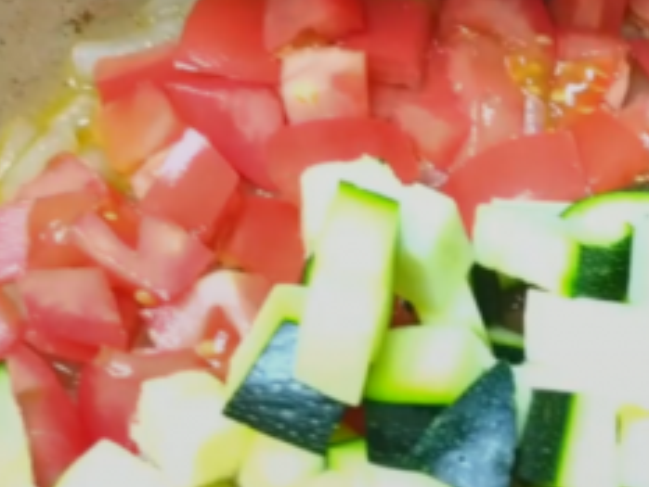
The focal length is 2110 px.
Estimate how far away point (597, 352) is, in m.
0.233
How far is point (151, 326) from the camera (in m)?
0.258
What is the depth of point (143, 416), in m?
0.241
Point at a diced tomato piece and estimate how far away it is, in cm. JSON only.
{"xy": [519, 173], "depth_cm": 26.5}
